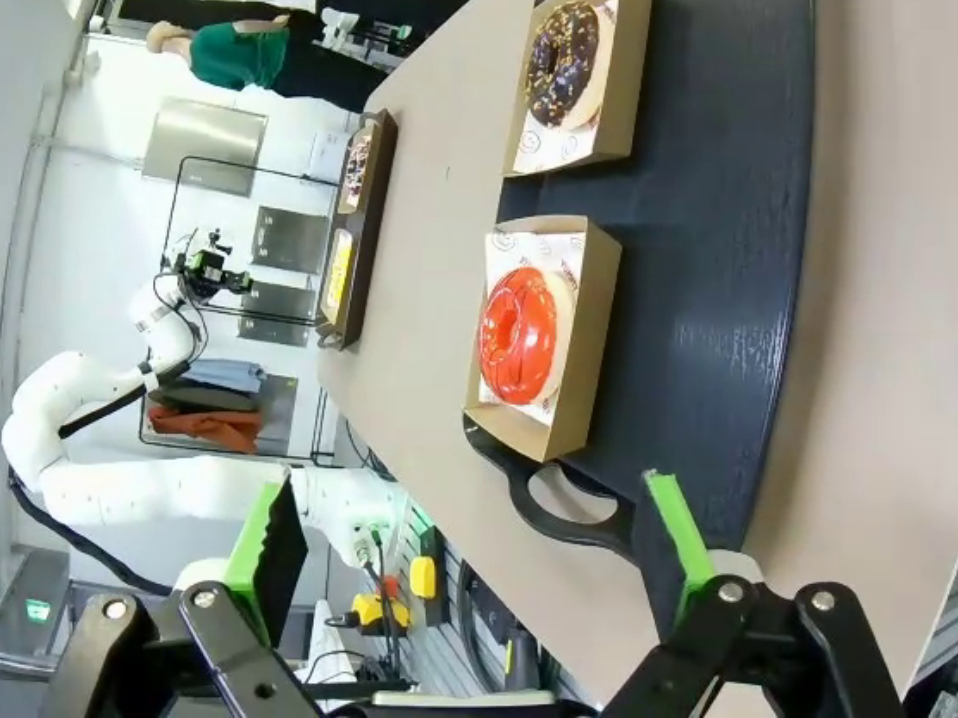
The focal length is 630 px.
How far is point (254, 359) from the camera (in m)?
4.20
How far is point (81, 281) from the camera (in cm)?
381.0
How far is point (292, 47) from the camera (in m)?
2.76
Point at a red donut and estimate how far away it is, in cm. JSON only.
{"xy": [517, 329], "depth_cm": 39.4}
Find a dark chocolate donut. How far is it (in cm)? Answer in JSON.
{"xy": [564, 47], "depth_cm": 39.2}
